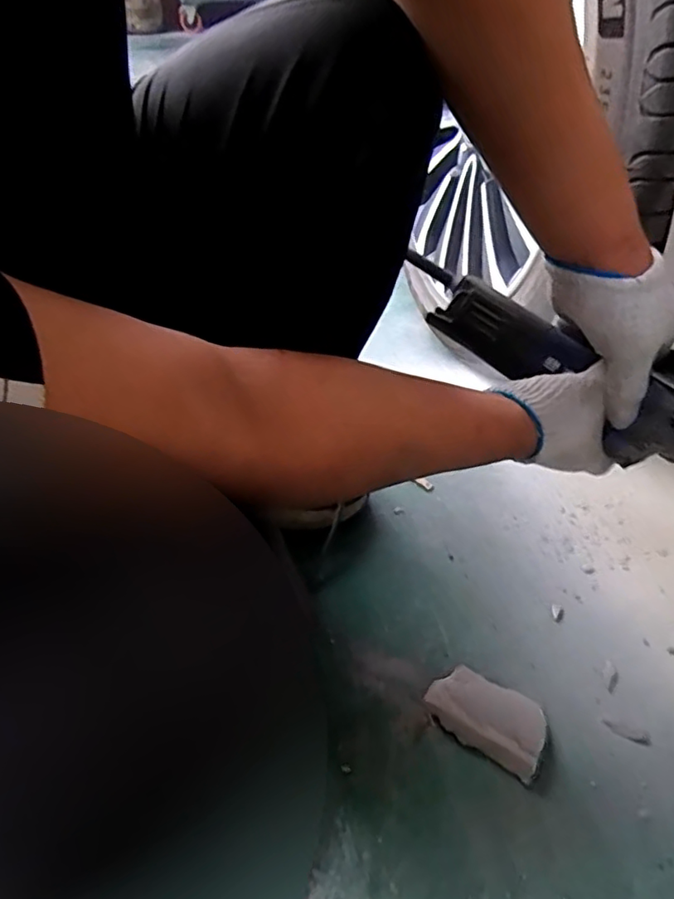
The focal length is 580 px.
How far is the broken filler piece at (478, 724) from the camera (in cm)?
50.9
